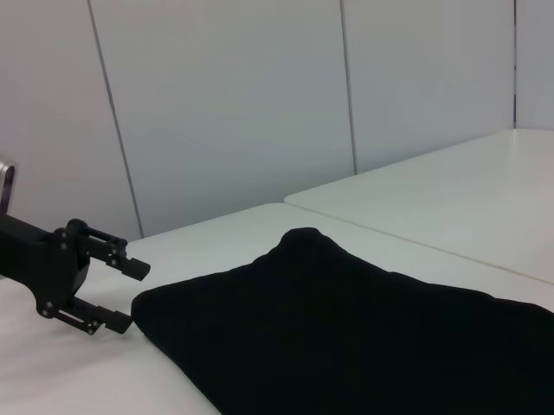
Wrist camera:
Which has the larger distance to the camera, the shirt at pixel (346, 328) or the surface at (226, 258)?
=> The surface at (226, 258) lies farther out.
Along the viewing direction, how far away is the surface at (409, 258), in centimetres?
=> 55.3 centimetres from the camera.
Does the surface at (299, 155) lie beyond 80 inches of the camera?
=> no
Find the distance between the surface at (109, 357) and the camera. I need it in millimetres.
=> Maybe 441 millimetres.
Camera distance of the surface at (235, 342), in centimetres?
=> The depth is 42.6 centimetres.
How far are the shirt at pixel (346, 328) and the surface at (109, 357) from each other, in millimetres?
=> Straight line: 199 millimetres.
